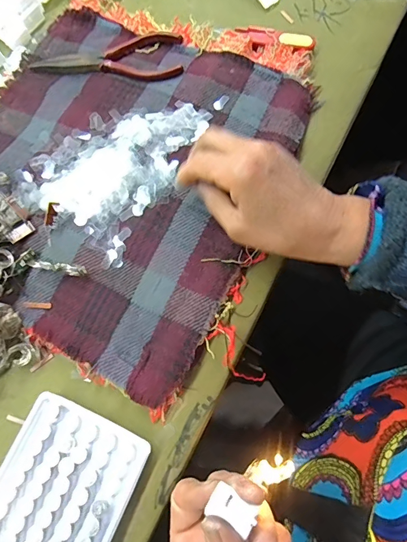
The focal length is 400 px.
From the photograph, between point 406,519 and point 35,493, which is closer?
point 406,519

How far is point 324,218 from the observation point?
281 mm

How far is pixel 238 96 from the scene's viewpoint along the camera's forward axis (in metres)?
0.375

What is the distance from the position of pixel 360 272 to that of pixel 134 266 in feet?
0.585

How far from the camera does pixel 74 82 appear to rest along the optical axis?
39.8 cm

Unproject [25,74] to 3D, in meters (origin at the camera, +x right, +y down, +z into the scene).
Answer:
(-0.182, -0.201, 0.403)

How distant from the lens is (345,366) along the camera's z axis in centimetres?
51.5

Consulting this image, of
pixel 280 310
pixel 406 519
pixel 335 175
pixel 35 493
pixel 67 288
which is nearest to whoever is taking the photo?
pixel 406 519

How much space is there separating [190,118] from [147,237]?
0.122 m

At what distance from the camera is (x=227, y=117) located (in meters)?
0.366

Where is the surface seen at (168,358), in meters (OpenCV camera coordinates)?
(-0.027, 0.066, 0.298)

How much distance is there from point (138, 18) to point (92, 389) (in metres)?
0.374

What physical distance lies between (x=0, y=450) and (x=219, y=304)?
0.201 metres

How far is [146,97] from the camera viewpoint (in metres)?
0.382

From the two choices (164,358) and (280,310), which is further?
(280,310)

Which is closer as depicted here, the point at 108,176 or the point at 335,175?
the point at 108,176

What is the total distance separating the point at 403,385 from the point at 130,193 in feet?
1.076

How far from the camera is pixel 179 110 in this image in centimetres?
37.2

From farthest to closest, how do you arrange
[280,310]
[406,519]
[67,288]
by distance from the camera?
[280,310] > [67,288] > [406,519]

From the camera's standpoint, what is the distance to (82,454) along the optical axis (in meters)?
0.286

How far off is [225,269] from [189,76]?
7.93 inches

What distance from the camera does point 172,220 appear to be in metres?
0.341

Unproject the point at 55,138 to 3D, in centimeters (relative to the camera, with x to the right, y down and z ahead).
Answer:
(-14.1, -12.7, 37.6)
